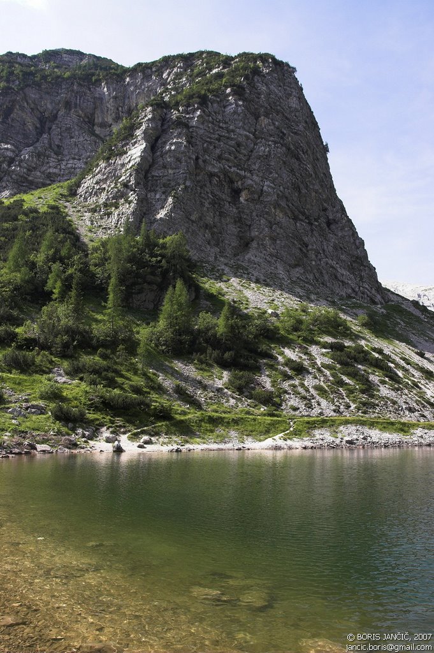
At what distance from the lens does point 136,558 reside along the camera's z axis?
1565 cm

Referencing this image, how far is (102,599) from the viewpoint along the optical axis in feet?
40.0

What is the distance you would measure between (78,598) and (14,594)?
185cm

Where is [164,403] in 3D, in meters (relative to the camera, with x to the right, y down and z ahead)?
(-7.65, 11.20, 62.22)

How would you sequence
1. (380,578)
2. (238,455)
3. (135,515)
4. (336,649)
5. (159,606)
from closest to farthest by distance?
1. (336,649)
2. (159,606)
3. (380,578)
4. (135,515)
5. (238,455)

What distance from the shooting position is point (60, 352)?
70.4 meters

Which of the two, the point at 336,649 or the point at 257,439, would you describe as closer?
the point at 336,649

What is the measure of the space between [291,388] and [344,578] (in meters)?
63.0

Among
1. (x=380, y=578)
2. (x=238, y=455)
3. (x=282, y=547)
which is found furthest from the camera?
(x=238, y=455)

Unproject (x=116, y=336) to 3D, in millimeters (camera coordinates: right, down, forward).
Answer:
(-18597, 1824, 79438)

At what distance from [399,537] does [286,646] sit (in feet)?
36.3

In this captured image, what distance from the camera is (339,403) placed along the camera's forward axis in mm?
73562

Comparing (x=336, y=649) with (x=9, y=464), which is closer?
(x=336, y=649)

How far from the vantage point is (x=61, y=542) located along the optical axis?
17.1 m

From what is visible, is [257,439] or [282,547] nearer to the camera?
[282,547]

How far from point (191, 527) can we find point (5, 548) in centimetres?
775

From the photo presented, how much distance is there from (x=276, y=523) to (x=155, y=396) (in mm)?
45951

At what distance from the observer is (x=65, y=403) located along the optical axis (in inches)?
2158

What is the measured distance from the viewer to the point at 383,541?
59.9ft

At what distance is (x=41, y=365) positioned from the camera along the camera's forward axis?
64.9 meters

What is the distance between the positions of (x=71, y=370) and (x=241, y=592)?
186 feet

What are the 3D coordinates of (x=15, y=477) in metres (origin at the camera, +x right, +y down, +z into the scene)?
(-14.19, 10.62, 30.30)

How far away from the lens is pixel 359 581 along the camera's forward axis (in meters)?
14.1
